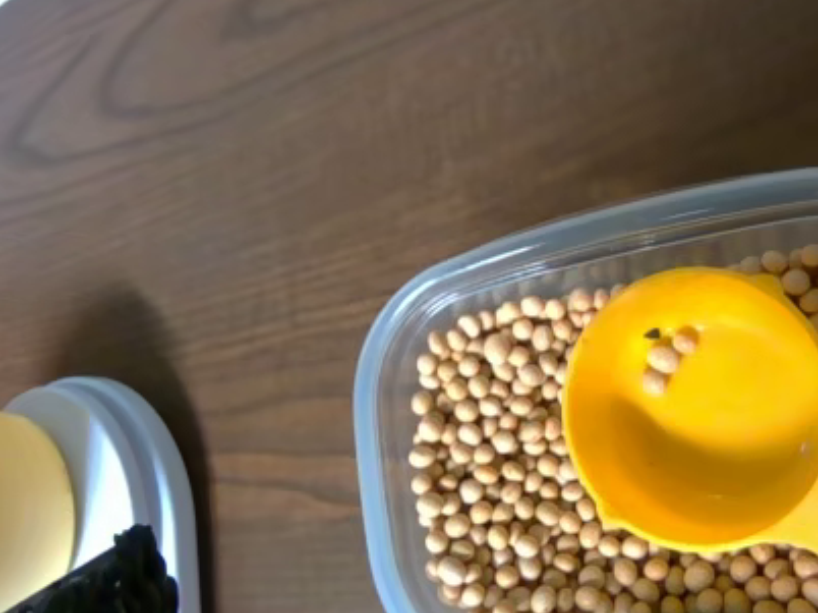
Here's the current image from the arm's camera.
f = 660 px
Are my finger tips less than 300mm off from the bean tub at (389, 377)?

Yes.

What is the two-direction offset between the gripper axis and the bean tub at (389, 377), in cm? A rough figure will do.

The gripper should go 2cm to the left and 2cm down.

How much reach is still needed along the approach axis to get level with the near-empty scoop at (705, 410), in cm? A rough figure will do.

About 8cm, forward only.

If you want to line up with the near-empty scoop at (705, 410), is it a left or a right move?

That's right.

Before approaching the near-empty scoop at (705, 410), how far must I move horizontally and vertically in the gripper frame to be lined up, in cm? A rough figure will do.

Move 6cm to the right and 2cm down.

